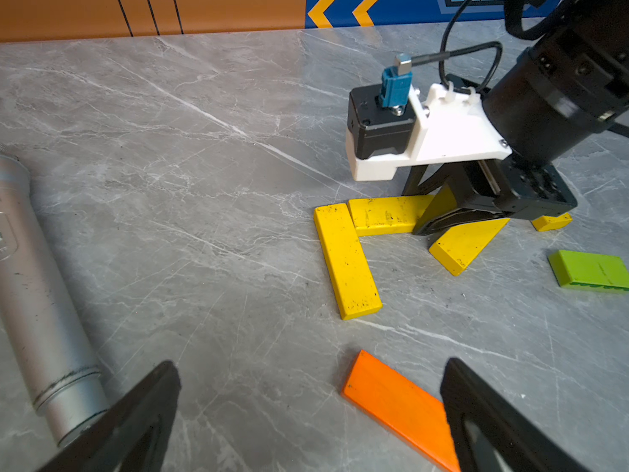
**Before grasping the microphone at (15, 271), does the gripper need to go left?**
Yes

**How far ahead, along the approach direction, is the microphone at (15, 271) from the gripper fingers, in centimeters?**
Around 8.2 centimeters

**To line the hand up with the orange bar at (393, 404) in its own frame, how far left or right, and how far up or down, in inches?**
Right: 2.0 inches; down: 3.6 inches

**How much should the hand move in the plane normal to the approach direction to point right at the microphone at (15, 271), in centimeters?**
Left: 18.7 centimeters; down: 2.4 centimeters

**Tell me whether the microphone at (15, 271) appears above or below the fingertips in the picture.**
Above

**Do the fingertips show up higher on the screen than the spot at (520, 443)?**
Yes

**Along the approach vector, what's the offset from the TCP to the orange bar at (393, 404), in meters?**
Around 0.046 meters

